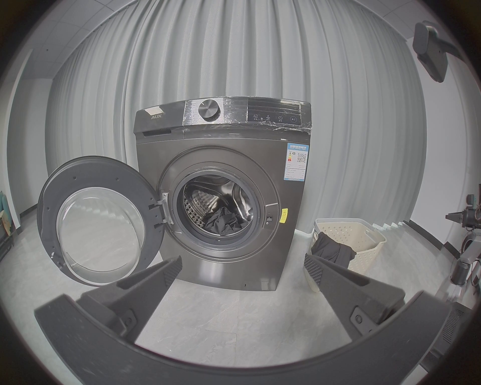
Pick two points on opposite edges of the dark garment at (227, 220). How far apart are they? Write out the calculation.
Physical size ≈ 12.2 cm
Edges: (218, 234), (233, 213)
Size in pixels = √((233 - 218)² + (234 - 213)²) = 26 px
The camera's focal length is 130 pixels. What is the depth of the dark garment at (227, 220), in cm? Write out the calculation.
Depth = focal length · physical size / size in pixels = 130 · 12.2 / 26 = 61.0 cm
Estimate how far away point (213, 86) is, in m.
0.716
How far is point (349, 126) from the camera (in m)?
0.737
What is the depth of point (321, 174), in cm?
89.8
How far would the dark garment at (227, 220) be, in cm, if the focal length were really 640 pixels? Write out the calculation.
Depth = focal length · physical size / size in pixels = 640 · 12.2 / 26 = 300.3 cm
